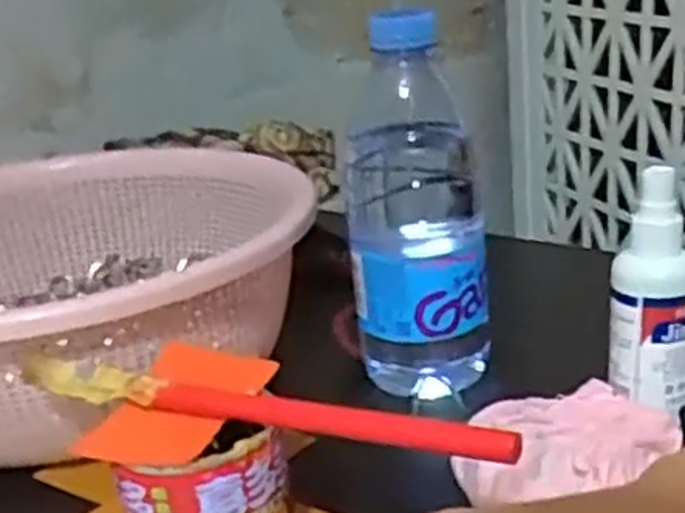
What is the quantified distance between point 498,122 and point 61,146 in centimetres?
53.9

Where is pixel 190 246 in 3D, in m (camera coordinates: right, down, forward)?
(-0.101, -0.006, 0.667)

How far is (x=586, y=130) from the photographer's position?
38.19 inches

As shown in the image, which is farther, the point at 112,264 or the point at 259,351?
the point at 112,264

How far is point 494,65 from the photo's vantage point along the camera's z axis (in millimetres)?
1220

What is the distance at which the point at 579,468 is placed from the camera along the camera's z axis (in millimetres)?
377

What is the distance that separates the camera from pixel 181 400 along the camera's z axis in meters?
0.377

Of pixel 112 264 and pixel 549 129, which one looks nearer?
pixel 112 264

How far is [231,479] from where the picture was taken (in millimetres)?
354

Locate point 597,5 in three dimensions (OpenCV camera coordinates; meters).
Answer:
(0.243, -0.239, 0.920)

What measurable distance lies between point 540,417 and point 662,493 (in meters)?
0.177

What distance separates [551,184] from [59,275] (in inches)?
22.27

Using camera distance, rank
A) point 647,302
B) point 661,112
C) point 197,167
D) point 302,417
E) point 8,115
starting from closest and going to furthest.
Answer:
point 302,417 → point 647,302 → point 197,167 → point 8,115 → point 661,112

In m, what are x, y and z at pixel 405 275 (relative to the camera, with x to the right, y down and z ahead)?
(0.032, 0.010, 0.489)

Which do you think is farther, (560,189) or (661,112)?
(560,189)

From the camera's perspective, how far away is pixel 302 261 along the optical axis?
0.700m

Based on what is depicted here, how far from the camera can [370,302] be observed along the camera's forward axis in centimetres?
50.0

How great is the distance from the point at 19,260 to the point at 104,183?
0.075 meters

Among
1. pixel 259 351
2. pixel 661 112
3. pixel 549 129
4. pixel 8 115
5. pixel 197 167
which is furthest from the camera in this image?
pixel 549 129

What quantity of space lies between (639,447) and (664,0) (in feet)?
1.857

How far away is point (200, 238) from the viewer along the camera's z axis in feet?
2.166

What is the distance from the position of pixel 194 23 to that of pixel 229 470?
0.591 m

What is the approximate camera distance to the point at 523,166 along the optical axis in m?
1.091
